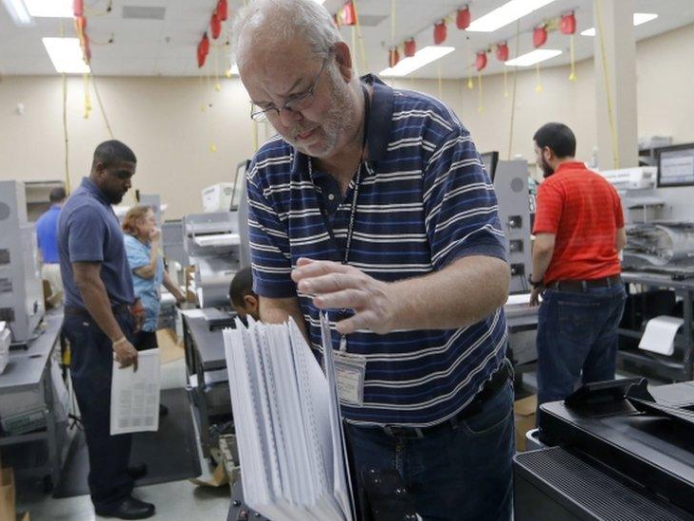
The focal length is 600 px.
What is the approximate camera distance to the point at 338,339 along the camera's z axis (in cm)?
103

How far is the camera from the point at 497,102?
35.4ft

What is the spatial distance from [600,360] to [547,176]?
872 mm

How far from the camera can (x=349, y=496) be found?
22.3 inches

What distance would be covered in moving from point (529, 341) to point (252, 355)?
2.82m

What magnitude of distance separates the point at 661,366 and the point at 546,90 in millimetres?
8034

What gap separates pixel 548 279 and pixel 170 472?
2001 mm

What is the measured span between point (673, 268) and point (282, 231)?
3.42 metres

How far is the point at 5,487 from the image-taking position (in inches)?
74.5

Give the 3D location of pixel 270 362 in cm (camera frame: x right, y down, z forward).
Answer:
(-7, 10, 57)

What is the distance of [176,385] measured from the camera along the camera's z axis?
4.32 m

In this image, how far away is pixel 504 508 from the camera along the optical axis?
3.53 ft

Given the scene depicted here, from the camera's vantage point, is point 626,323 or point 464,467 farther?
point 626,323

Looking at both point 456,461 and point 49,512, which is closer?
point 456,461

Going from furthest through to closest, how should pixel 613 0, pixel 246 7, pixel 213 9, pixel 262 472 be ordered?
1. pixel 213 9
2. pixel 613 0
3. pixel 246 7
4. pixel 262 472

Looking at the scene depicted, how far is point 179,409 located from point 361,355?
3.12 m

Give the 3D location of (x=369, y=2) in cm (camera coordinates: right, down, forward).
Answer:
(24, -283, 658)

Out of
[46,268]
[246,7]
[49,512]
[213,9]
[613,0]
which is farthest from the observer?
[213,9]

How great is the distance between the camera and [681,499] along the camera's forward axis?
565 millimetres

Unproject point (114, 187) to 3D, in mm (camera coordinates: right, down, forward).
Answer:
(-974, -305, 2442)

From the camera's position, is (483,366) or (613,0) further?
(613,0)

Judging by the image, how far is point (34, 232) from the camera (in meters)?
2.96

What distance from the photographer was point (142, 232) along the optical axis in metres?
3.61
